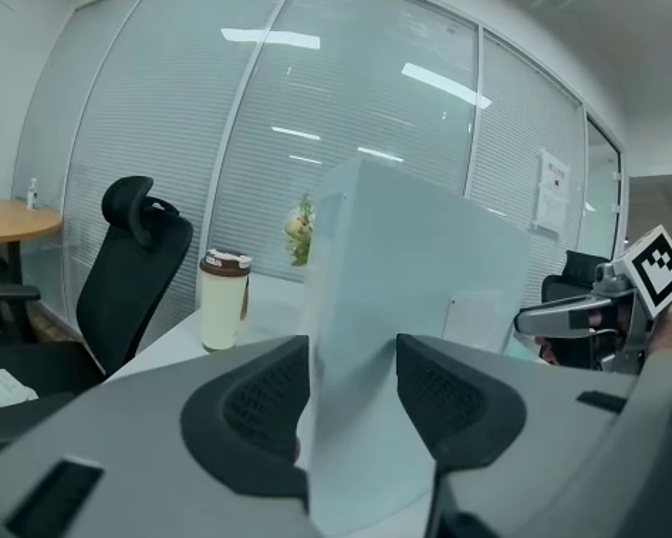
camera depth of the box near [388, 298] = 116 millimeters
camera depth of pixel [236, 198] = 855 millimeters
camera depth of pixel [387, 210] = 108 millimeters
